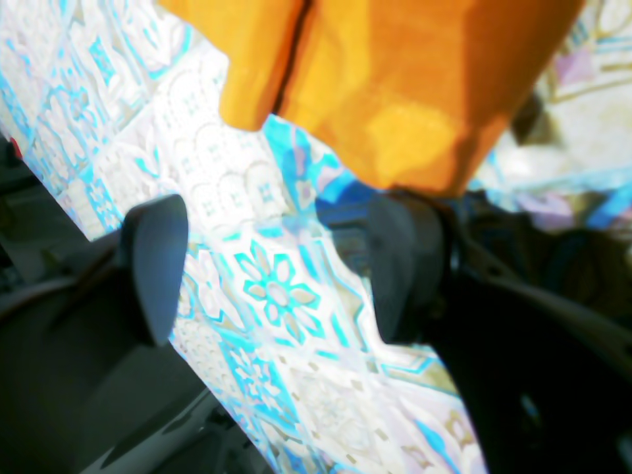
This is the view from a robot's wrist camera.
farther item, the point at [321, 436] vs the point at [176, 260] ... point at [321, 436]
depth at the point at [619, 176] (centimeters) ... 8.7
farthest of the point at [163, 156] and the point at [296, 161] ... point at [163, 156]
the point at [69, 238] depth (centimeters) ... 185.6
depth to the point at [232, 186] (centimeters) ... 20.0
